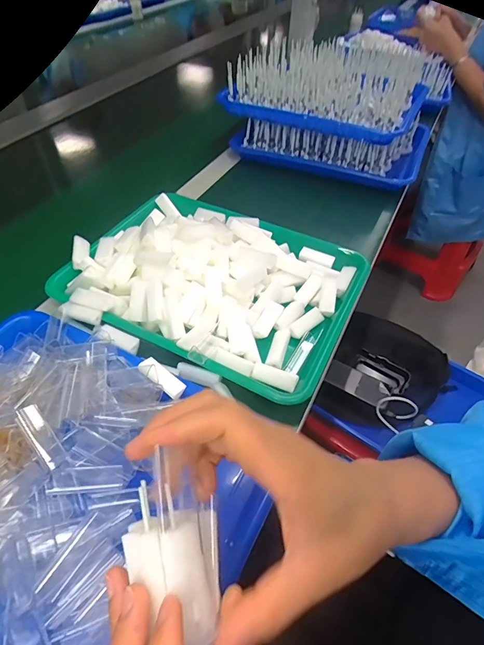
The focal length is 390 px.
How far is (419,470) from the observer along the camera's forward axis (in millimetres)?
246

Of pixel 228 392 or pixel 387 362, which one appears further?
pixel 387 362

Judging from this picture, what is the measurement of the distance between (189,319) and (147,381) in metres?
0.093

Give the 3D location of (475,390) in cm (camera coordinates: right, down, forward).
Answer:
(42.5, 12.4, 70.0)

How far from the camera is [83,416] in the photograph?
0.339 meters

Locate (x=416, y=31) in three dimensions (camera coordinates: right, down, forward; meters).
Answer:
(0.609, -1.014, 1.342)

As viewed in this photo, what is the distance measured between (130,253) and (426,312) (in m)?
1.373

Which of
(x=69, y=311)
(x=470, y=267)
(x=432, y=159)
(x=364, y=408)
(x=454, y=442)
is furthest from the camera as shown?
(x=470, y=267)

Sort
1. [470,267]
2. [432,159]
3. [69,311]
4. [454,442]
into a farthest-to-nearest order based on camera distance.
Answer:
1. [470,267]
2. [432,159]
3. [69,311]
4. [454,442]

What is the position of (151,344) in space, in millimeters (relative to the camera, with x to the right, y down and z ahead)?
(-94, 23, 402)

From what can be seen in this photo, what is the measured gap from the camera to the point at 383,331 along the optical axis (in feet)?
2.449

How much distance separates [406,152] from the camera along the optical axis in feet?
2.400

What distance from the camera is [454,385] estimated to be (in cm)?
71.9

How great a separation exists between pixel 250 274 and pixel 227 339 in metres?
0.093

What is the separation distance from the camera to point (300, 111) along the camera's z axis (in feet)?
2.208

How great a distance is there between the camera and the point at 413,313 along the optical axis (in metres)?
1.555

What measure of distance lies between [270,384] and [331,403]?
322 millimetres

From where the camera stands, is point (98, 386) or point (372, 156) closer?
point (98, 386)

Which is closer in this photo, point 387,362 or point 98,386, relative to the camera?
point 98,386

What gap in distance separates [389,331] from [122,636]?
2.263 feet

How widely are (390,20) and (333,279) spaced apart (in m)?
1.936

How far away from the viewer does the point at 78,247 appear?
468 millimetres

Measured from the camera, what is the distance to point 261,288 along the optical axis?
464mm
